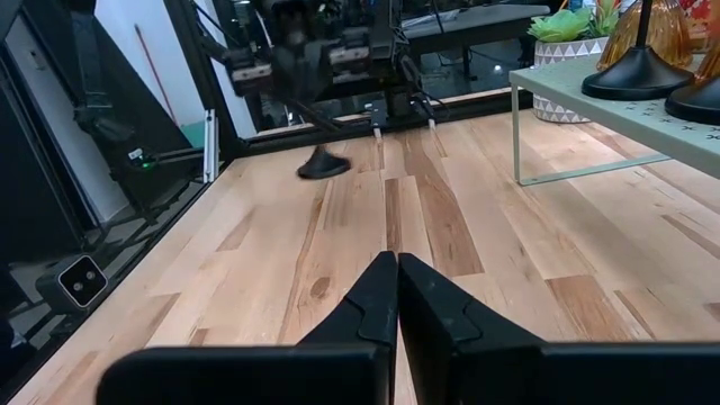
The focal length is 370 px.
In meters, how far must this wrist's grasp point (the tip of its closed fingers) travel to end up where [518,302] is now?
0.228

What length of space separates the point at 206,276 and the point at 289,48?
0.909ft

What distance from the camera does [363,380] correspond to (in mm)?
35

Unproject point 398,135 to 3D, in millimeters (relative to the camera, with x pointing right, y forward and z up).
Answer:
(60, 720, 134)

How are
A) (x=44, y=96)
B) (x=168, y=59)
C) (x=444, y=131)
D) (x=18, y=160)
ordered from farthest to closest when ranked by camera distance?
(x=168, y=59)
(x=44, y=96)
(x=18, y=160)
(x=444, y=131)

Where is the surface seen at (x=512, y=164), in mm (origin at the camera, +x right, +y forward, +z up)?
(203, 514, 55)

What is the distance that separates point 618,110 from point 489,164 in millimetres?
281

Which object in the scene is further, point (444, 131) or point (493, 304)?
point (444, 131)

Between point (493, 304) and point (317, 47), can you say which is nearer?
point (493, 304)

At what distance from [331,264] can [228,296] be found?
10.9cm

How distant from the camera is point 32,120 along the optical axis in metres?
2.366

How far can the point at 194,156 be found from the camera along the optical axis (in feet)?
2.609

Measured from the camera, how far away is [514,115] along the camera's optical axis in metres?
0.424

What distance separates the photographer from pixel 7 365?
1.091 feet

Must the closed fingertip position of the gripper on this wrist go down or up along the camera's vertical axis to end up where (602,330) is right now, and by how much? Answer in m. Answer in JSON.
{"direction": "down", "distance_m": 0.072}

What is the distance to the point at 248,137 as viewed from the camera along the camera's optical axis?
79.0cm

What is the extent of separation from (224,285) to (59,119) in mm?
3271

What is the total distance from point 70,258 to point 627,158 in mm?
677

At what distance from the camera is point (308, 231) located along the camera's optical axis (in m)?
0.459

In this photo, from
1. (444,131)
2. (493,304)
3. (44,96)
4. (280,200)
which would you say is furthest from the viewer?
(44,96)

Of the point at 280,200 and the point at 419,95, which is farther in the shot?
the point at 419,95

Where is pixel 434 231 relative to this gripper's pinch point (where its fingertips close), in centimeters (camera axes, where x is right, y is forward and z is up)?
(6.3, 29.8, -1.2)

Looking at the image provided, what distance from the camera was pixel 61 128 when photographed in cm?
272.8

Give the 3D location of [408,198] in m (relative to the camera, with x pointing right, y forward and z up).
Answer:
(0.054, 0.484, 0.007)

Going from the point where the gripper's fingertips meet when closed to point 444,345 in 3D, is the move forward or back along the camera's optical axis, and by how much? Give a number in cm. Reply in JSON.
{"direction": "back", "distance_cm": 4.7}

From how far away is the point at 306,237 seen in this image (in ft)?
1.464

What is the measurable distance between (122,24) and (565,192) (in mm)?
4008
